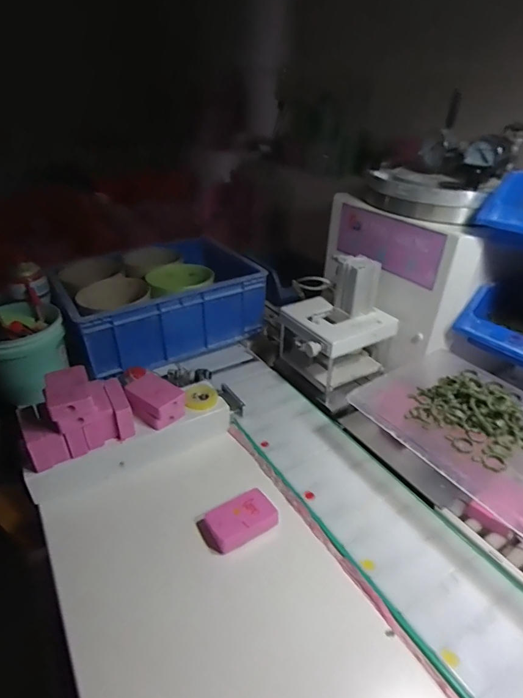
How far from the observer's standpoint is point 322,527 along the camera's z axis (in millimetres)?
447

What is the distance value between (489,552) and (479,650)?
10.4 centimetres

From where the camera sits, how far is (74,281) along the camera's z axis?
71.1 cm

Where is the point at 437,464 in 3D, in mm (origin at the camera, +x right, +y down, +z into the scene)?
(173, 115, 418)

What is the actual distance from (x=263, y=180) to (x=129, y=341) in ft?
2.491

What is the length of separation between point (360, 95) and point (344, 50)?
9.9 centimetres

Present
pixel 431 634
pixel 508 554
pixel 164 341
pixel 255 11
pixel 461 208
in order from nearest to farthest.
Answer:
pixel 431 634 < pixel 508 554 < pixel 461 208 < pixel 164 341 < pixel 255 11

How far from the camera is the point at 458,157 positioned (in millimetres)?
631

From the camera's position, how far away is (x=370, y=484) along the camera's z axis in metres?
0.495

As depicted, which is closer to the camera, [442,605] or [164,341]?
[442,605]

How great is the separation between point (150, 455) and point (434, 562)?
34.6 centimetres

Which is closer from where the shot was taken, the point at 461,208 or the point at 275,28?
the point at 461,208

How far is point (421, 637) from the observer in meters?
0.360

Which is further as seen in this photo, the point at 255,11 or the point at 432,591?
the point at 255,11

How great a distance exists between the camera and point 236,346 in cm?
77.5

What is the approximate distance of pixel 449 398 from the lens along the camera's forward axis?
464 millimetres

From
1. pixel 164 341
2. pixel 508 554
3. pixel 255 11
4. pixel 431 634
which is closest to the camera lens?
pixel 431 634

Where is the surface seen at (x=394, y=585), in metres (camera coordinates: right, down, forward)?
(0.126, 0.226, 0.396)

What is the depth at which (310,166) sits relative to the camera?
42.94 inches

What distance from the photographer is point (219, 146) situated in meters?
1.501

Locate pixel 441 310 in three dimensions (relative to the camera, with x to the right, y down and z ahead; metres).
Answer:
(0.245, -0.051, 0.587)

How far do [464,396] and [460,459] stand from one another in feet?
0.246

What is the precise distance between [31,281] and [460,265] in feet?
2.013
